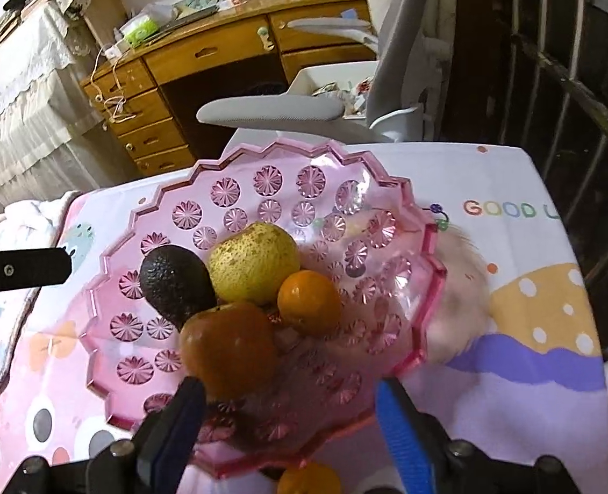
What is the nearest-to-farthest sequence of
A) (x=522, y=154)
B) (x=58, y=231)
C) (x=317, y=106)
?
1. (x=522, y=154)
2. (x=317, y=106)
3. (x=58, y=231)

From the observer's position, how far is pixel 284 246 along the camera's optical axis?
243mm

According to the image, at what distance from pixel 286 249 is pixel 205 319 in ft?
0.263

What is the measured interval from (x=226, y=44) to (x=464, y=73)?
76.1cm

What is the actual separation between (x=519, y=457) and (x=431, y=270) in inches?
5.87

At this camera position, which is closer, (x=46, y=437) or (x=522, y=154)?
(x=46, y=437)

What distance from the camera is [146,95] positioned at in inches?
44.17

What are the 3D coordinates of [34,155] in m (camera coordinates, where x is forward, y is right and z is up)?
(1.192, -1.321, 0.527)

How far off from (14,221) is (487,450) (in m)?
1.287

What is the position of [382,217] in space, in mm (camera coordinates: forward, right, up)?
(244, 59, 23)

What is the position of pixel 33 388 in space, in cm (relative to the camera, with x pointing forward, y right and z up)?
(27.1, -33.1, -15.8)

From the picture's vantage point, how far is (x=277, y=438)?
0.154 metres

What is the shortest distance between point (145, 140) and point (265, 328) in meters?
1.402

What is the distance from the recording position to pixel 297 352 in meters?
0.235

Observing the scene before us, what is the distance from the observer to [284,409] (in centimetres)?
18.3

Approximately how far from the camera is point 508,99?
60.7cm

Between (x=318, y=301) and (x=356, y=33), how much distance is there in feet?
2.851

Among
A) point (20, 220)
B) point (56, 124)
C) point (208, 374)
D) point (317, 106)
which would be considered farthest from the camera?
point (56, 124)

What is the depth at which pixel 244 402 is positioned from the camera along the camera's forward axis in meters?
0.197

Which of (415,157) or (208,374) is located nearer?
(208,374)

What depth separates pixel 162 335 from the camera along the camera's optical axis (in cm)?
25.0

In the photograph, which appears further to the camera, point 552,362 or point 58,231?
point 58,231

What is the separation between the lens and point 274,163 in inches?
11.91
